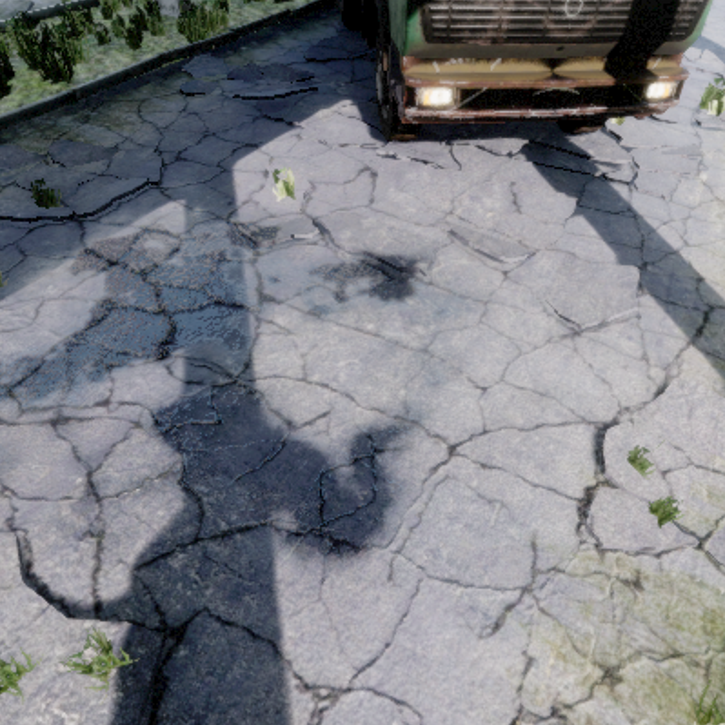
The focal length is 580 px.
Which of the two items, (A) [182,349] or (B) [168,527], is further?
(A) [182,349]

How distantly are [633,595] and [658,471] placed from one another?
873mm

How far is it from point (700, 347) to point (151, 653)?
432cm

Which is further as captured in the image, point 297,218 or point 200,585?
point 297,218

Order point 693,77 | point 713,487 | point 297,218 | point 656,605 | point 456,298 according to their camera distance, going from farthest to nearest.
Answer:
point 693,77 > point 297,218 > point 456,298 > point 713,487 > point 656,605

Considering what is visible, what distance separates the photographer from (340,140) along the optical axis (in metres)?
6.92

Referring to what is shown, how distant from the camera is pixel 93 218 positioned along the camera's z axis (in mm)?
5859

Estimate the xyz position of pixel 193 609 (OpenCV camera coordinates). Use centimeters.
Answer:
(-86, 129, 332)

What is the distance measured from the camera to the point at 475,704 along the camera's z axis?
9.61ft

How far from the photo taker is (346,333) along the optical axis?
471 cm

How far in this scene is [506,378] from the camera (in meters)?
4.33

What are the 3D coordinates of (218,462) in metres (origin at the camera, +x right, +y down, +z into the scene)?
(-0.89, 0.62, 3.93)

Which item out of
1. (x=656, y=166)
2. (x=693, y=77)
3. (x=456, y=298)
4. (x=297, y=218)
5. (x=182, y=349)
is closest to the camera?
(x=182, y=349)

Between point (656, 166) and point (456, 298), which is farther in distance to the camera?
point (656, 166)

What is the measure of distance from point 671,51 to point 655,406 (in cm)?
369

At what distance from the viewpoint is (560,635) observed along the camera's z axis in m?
3.11

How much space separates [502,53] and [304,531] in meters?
4.39

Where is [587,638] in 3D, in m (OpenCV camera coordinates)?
(1.21, 1.46, 3.09)

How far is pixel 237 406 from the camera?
4.24 meters

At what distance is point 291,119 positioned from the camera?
7326 mm

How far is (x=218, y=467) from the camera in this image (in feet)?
12.8

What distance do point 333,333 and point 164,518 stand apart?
1.80 metres

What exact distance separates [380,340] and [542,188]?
298 cm
